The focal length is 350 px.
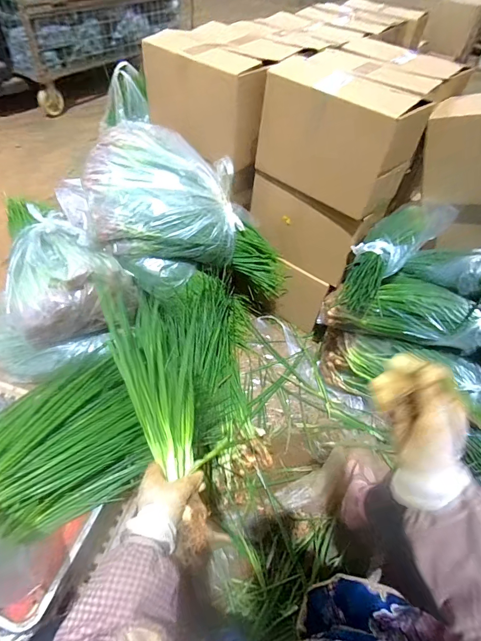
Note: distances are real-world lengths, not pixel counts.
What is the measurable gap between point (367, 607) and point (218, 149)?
3.280 feet

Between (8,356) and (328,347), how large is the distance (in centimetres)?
88.6

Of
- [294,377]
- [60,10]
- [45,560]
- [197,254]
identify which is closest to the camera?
[45,560]

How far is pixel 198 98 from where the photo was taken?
2.990 feet

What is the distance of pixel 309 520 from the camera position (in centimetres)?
82.7

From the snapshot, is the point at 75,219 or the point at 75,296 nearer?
the point at 75,296

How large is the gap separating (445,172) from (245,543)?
43.87 inches

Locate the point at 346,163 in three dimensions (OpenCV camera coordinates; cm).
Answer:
(24.6, -36.6, 85.2)

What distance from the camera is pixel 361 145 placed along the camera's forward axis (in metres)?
0.803

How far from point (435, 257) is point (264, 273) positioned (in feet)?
1.436

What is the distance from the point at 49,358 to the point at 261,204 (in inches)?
29.36

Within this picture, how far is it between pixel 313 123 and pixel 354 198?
0.643 feet

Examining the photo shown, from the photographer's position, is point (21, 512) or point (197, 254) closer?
point (21, 512)

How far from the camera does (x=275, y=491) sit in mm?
821

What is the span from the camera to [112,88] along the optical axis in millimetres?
1228

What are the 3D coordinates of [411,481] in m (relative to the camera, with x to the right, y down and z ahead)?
(0.175, 0.165, 0.355)

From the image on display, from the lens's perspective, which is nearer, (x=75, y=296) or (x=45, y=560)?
(x=45, y=560)

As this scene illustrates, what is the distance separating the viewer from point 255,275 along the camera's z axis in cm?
101.8

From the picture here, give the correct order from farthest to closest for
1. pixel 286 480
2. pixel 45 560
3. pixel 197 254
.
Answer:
pixel 197 254 → pixel 286 480 → pixel 45 560

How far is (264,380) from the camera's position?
42.62 inches

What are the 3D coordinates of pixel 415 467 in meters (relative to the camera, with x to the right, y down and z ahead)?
(0.178, 0.150, 0.355)

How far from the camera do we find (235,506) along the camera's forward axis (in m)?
0.789

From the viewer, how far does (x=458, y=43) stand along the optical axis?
204.4 cm
